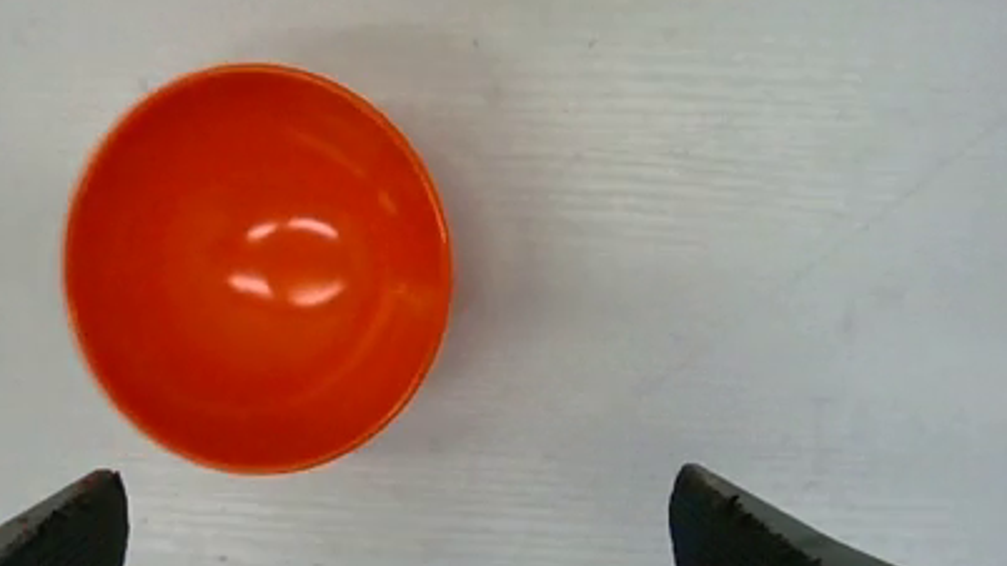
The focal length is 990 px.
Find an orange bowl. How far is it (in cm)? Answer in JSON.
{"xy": [259, 264], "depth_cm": 30.6}
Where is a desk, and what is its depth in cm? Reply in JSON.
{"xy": [890, 159], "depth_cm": 28.5}
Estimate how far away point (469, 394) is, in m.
0.319
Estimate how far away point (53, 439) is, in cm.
35.1
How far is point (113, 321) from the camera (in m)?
0.290
